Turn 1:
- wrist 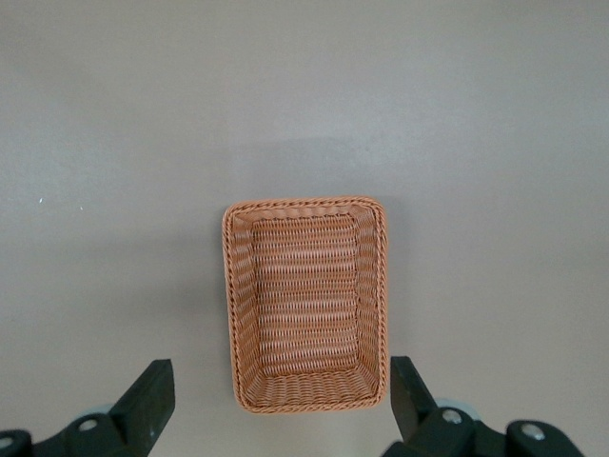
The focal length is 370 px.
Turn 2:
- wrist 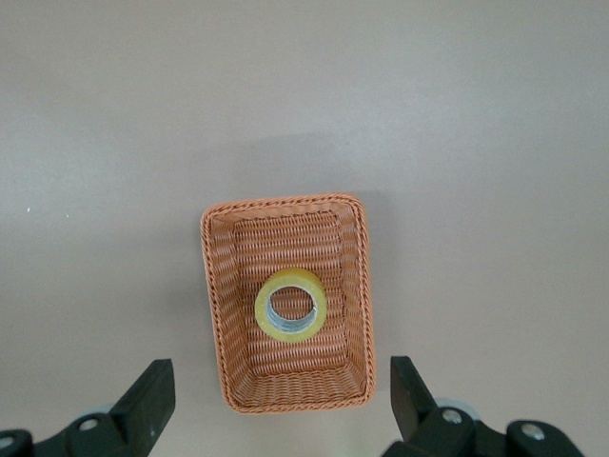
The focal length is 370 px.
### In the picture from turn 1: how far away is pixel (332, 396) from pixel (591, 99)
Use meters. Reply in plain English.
It's about 0.633 m.

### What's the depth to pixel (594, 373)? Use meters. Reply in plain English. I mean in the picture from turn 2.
Estimated at 0.620 m.

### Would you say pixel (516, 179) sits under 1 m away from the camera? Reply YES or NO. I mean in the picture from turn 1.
YES

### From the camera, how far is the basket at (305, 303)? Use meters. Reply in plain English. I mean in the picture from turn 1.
I'd say 0.619 m.

